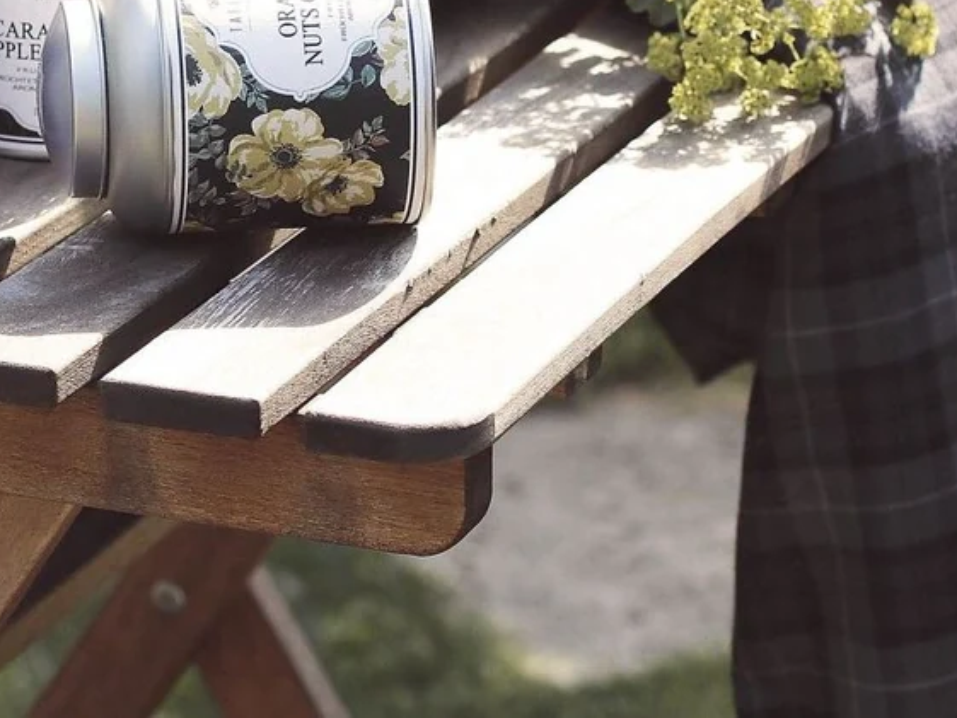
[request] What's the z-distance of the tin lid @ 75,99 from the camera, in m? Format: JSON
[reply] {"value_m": 1.007}
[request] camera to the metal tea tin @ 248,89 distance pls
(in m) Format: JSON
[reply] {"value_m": 1.011}
